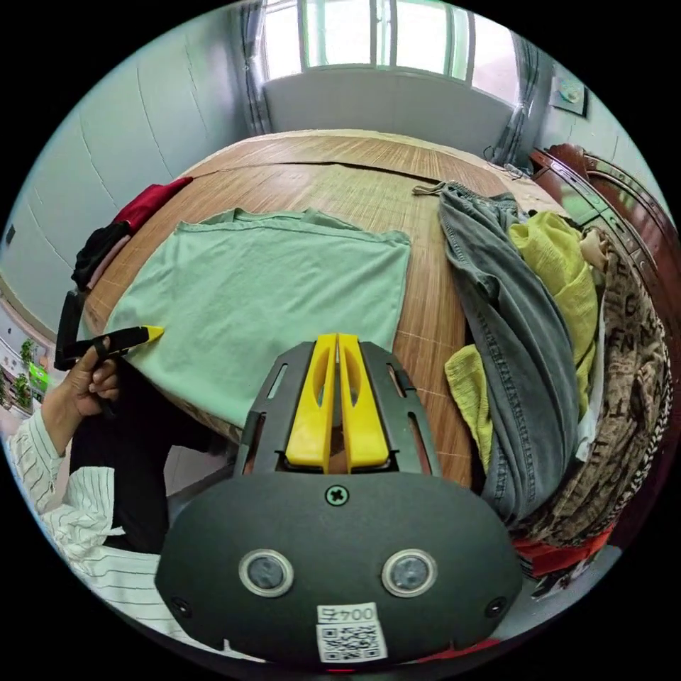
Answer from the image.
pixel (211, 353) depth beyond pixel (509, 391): 54 mm
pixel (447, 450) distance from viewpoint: 213 mm
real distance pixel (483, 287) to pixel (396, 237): 189 mm
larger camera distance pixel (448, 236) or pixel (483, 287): pixel (448, 236)
